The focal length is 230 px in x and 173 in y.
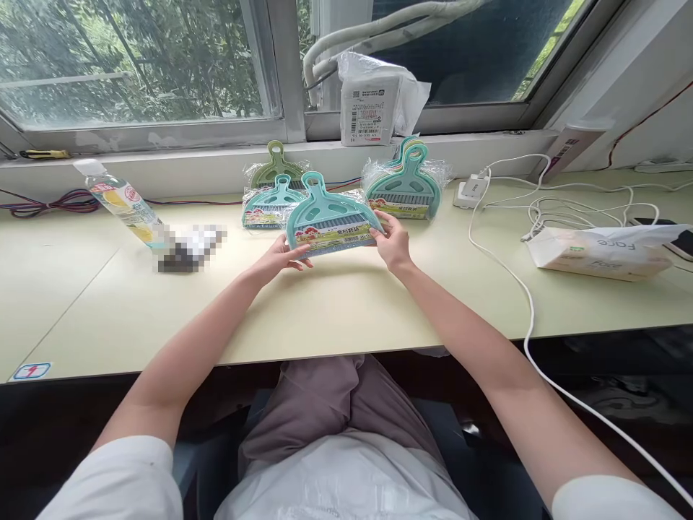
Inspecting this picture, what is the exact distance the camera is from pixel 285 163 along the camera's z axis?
56.8 centimetres

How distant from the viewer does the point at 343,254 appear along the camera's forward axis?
45.0 cm

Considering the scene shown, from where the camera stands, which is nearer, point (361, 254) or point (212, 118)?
point (361, 254)

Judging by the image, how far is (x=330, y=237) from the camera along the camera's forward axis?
1.331 feet

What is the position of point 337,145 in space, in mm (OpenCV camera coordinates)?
(-24, -396, 603)

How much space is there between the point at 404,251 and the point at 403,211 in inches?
8.87

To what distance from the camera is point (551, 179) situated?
75.6 centimetres

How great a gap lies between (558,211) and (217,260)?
0.821 meters

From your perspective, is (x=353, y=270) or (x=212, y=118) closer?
(x=353, y=270)

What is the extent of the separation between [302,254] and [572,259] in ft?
1.492

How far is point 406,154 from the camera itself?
0.458 m

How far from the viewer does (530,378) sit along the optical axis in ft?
0.889

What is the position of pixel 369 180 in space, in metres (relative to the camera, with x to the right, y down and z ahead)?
(0.050, -0.244, 0.544)

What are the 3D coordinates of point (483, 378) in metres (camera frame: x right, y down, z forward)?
(0.158, 0.182, 0.290)

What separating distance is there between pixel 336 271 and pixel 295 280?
77 millimetres

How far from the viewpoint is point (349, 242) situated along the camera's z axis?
412 mm

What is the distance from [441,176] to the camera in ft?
1.696

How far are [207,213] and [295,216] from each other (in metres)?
0.310

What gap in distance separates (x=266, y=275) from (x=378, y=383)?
0.362 metres

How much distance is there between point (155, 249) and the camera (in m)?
0.425
